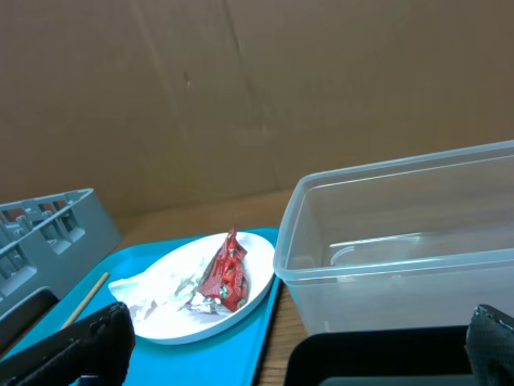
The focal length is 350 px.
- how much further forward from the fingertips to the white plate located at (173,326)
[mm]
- 211 mm more.
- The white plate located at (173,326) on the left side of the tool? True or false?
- True
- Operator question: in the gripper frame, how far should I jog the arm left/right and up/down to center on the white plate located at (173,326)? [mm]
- Move the gripper 136 mm to the left and 216 mm down.
